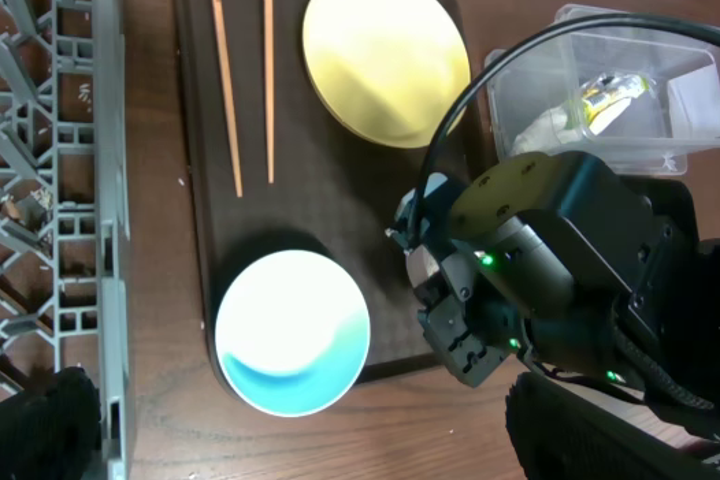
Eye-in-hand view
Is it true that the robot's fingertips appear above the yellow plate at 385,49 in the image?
no

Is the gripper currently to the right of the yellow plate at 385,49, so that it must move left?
no

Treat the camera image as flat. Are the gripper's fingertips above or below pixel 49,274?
below

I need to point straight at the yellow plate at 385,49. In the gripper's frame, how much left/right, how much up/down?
right by 8.3 centimetres, up by 4.5 centimetres

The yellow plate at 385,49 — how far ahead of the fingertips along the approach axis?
41.1 centimetres

